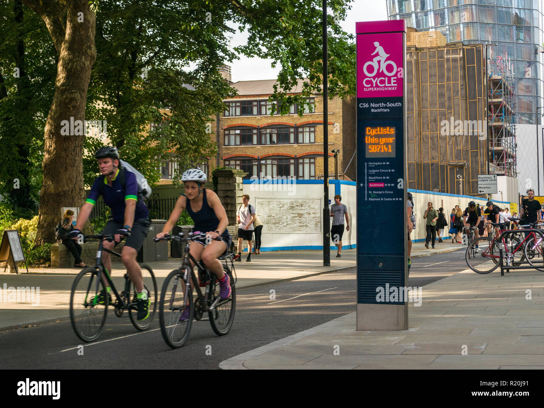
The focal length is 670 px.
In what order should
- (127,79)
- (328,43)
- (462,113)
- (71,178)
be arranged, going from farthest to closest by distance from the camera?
(462,113) → (127,79) → (328,43) → (71,178)

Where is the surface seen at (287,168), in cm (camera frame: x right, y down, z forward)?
(162, -365, 6825)

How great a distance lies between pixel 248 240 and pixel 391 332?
494 inches

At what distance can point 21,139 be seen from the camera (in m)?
23.9

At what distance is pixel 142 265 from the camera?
797 centimetres

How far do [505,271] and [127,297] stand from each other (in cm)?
1042

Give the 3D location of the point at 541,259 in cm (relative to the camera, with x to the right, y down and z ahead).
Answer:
(593, 121, 1462)

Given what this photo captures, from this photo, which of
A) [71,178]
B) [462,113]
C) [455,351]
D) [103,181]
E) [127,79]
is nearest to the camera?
[455,351]

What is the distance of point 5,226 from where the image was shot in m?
20.7

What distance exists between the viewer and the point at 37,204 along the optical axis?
91.0ft

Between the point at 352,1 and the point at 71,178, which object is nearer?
the point at 71,178

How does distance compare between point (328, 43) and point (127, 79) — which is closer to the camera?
point (328, 43)

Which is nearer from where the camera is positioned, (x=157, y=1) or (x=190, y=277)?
(x=190, y=277)

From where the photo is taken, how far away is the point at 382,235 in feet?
24.3

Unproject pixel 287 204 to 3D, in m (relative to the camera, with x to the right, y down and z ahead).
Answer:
(0.63, 0.03, 26.37)

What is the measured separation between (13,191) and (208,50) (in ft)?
31.7

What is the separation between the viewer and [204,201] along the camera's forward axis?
23.9 feet

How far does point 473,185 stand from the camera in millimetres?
67280

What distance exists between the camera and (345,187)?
91.2 ft

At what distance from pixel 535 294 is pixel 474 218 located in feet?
44.9

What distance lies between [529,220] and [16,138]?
686 inches

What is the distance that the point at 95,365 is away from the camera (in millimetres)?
5991

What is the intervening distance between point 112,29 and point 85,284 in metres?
20.9
